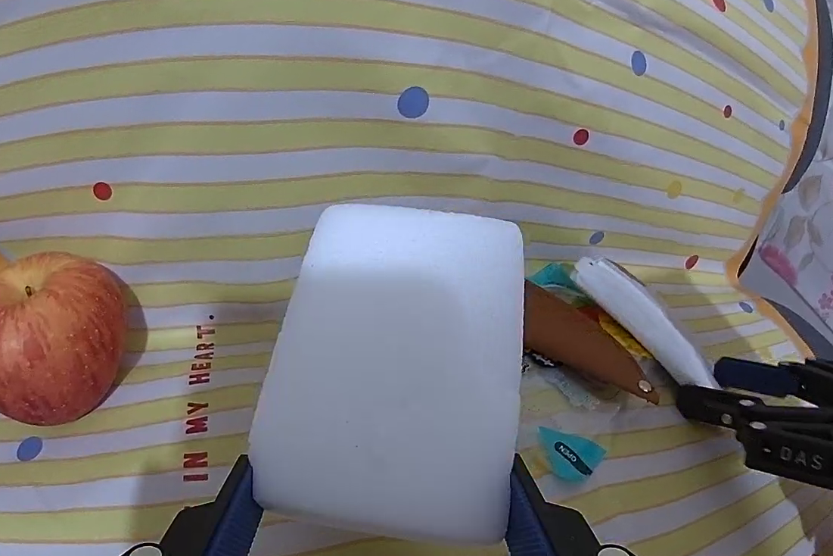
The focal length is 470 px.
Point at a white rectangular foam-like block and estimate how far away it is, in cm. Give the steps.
Position in the image: (387, 412)
Opposite edges: (272, 357), (519, 386)
Apparent span = √((519 - 272)² + (386 - 357)²) = 249 px
True span ≈ 6.4 cm
Distance from the camera = focal length × true span / apparent span = 470 × 6.4 / 249 = 12.1 cm
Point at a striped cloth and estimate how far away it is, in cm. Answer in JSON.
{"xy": [177, 46], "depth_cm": 13.7}
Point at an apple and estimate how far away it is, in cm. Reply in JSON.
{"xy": [42, 329], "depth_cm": 14.4}
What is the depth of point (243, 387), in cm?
19.9
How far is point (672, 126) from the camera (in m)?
0.22
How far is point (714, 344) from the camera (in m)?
0.26
